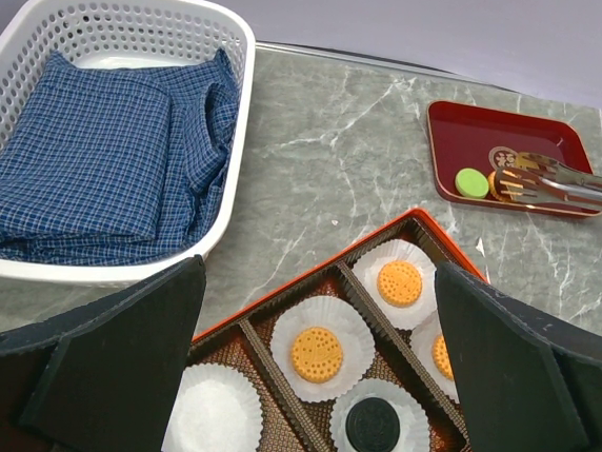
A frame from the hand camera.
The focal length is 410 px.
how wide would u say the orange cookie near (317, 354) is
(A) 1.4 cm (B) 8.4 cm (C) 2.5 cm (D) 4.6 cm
D
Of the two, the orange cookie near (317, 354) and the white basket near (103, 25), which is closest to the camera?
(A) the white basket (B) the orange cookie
B
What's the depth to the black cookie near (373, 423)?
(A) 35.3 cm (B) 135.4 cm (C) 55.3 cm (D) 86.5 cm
A
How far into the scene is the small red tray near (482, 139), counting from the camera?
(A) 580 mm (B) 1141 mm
A
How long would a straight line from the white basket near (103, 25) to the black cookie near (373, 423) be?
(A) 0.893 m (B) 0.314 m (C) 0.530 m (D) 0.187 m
C
